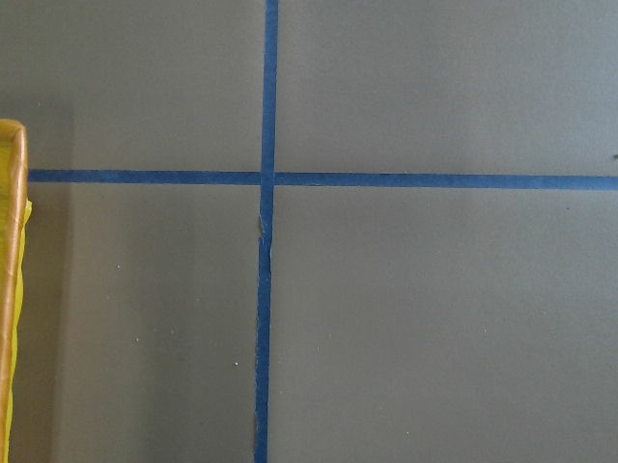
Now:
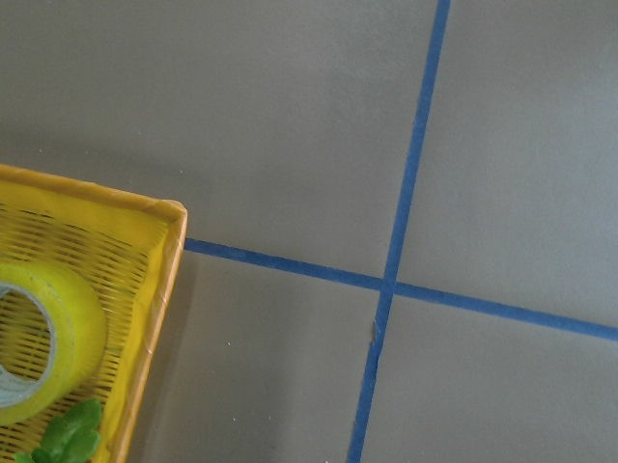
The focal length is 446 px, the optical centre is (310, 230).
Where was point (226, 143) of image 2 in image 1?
[79, 67]
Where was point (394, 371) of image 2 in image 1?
[288, 262]
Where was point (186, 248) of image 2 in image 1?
[58, 180]
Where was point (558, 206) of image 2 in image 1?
[425, 64]
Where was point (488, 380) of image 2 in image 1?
[383, 252]
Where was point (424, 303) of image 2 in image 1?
[306, 188]
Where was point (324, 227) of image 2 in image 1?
[193, 131]
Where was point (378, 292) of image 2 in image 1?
[258, 186]
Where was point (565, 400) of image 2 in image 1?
[464, 257]
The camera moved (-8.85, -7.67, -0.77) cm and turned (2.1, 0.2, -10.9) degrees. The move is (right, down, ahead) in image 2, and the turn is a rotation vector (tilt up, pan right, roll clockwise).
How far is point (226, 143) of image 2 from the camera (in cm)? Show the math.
In image 1: (79, 67)
Lens distortion: small
With the camera's turn undone = (79, 67) rotated by (-2.1, -0.2, 10.9) degrees = (113, 45)
Disparity in x = 113 - 226 = -113 px
Pixels from centre = 113 - 310 = -197 px
Depth = (focal length * move right - pixels from centre * move ahead) / disparity = (446 * (-8.85) - (-197) * (-0.77)) / (-113) = (-3947.1 - 151.69) / (-113) = -4098.79 / (-113) = 36.3 cm
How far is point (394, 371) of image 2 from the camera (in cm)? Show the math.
In image 1: (288, 262)
Lens distortion: small
With the camera's turn undone = (288, 262) rotated by (-2.1, -0.2, 10.9) degrees = (279, 273)
Disparity in x = 279 - 394 = -115 px
Pixels from centre = 279 - 310 = -31 px
Depth = (focal length * move right - pixels from centre * move ahead) / disparity = (446 * (-8.85) - (-31) * (-0.77)) / (-115) = (-3947.1 - 23.87) / (-115) = -3970.97 / (-115) = 34.5 cm
